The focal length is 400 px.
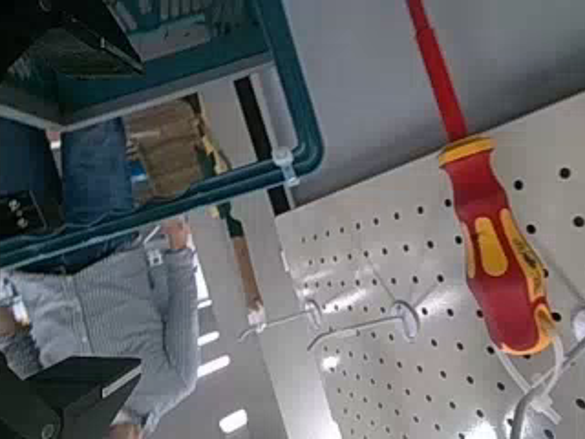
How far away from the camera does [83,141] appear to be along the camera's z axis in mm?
1200

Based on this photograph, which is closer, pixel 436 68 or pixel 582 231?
pixel 436 68

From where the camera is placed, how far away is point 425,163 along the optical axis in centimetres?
29.8

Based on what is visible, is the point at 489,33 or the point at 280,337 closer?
the point at 489,33

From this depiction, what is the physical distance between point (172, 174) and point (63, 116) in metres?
1.655

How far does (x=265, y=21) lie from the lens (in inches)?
6.49

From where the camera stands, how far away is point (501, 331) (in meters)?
0.164

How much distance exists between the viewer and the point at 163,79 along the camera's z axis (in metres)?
0.333

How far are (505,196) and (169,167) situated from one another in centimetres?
190.7

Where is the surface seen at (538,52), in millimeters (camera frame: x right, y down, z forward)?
(153, -105, 233)

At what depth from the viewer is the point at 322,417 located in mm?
2256

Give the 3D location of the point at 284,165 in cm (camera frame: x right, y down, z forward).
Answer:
(-0.3, -2.3, 16.8)

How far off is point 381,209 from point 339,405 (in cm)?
30.6

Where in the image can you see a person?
[116,321]

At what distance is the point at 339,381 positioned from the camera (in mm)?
502

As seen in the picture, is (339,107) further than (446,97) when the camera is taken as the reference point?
Yes

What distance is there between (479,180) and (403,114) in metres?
0.193

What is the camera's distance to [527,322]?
0.158 m
